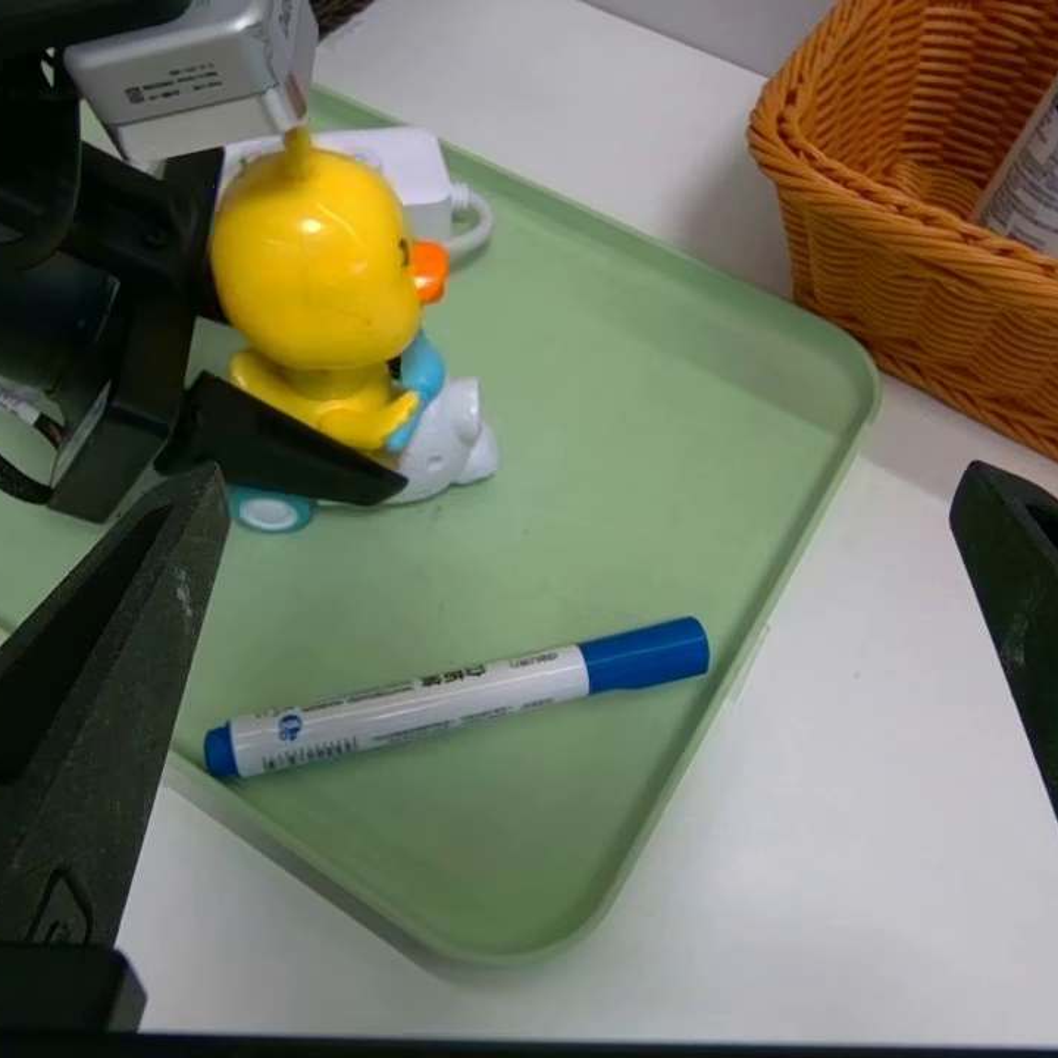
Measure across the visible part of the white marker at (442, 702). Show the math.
Real span ≈ 14.5 cm
Opposite edges: (205, 756), (708, 643)
Apparent span = √((708 − 205)² + (756 − 643)²) = 516 px
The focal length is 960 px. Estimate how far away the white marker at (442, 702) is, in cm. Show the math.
Depth = focal length × real span / apparent span = 960 × 14.5 / 516 = 27.0 cm
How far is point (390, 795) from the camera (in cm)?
26.4
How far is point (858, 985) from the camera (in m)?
0.25
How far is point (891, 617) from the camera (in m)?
0.31
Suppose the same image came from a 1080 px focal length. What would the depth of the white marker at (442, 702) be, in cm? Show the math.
Depth = focal length × real span / apparent span = 1080 × 14.5 / 516 = 30.3 cm
